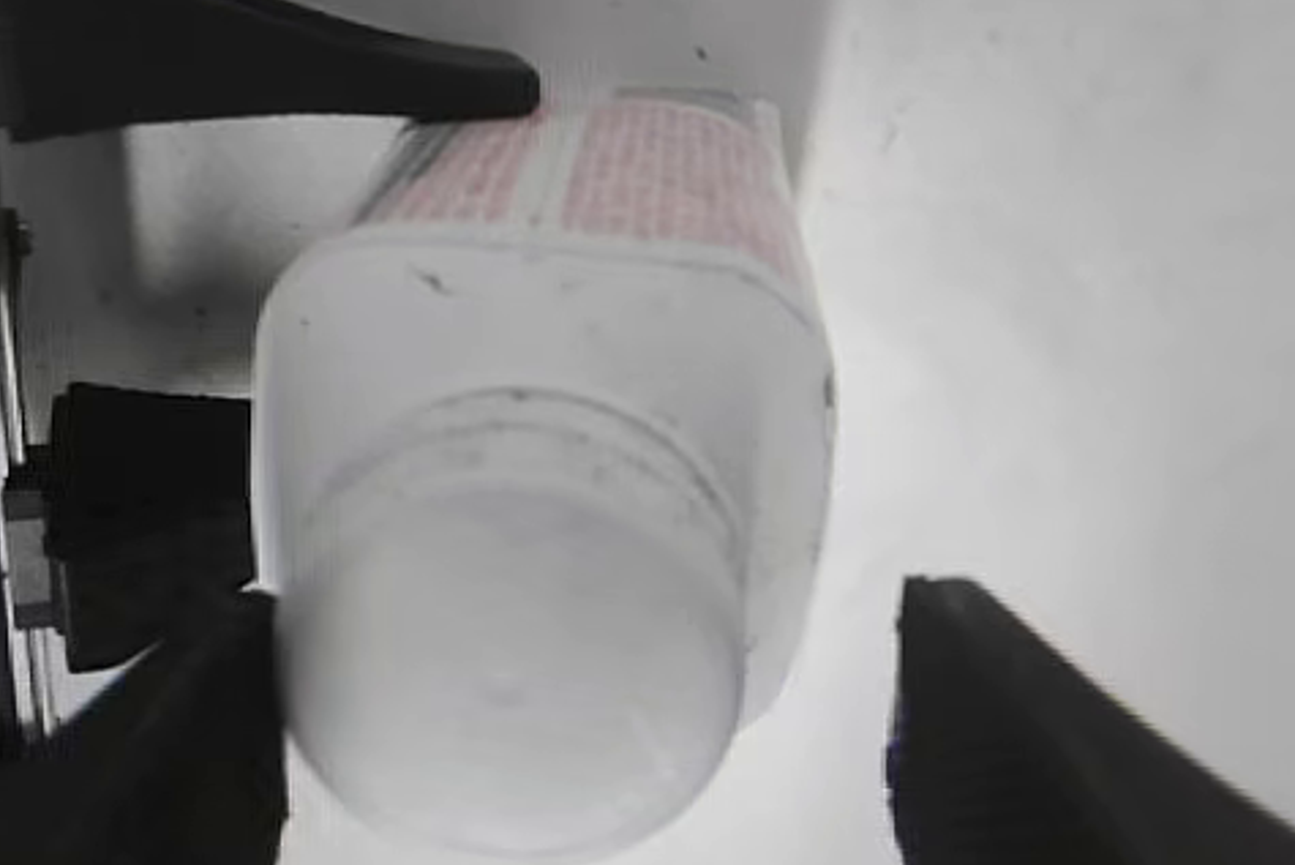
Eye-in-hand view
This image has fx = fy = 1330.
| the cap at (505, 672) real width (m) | 0.036 |
